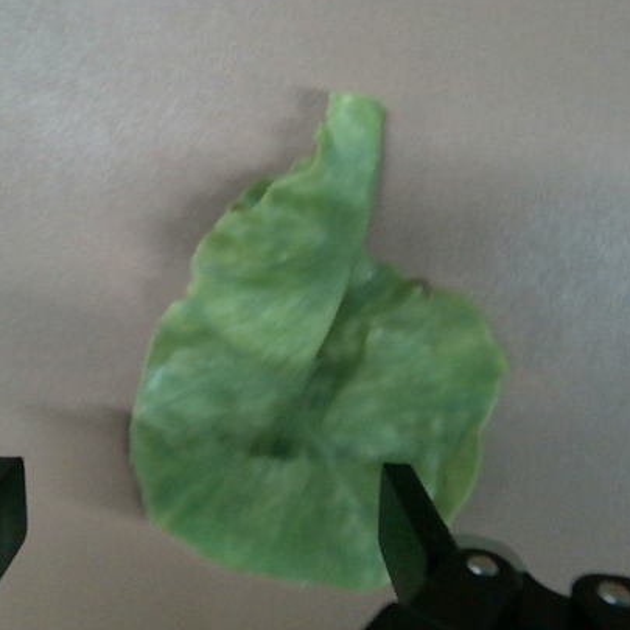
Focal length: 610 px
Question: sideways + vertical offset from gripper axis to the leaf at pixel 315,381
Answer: Right: 3.2cm and up: 2.6cm.

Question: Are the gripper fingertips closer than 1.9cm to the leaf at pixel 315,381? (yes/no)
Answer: No.

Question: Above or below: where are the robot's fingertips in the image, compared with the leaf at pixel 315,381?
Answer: Below.

